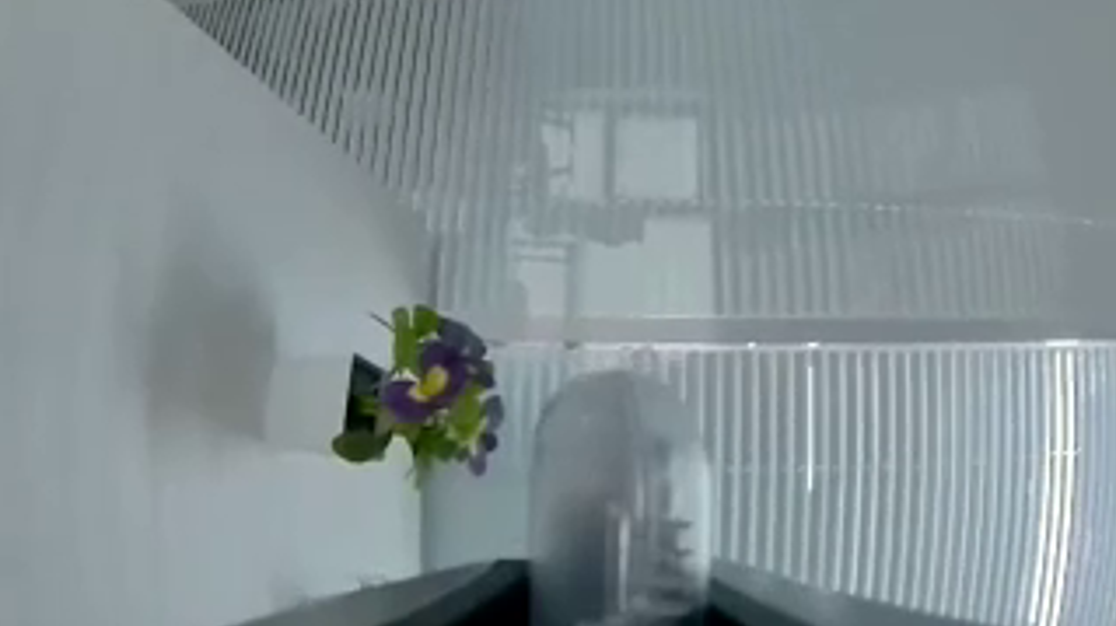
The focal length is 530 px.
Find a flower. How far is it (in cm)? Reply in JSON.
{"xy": [432, 400], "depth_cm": 32.2}
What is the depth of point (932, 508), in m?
0.56
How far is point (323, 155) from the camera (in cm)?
41.1
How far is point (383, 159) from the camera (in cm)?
67.3
